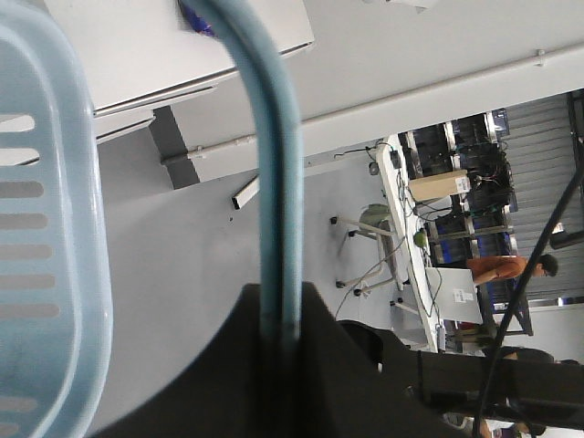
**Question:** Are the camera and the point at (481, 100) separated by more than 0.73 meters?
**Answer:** yep

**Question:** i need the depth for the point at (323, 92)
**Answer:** about 1.35 meters

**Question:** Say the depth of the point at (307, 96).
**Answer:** about 1.36 meters

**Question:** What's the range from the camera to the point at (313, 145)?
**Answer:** about 1.44 meters

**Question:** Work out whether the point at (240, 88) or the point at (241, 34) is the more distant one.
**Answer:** the point at (240, 88)

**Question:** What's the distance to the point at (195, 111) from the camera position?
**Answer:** about 1.50 meters

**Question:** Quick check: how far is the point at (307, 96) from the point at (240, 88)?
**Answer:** about 0.22 meters

